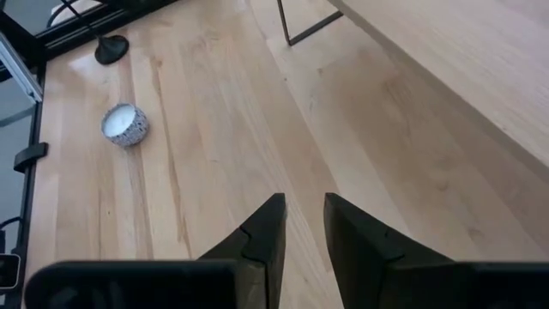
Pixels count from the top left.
Of the small white candle bowl and the slim dark stem, the lower depth value goes to the small white candle bowl.
The small white candle bowl is approximately 6.7 cm in width.
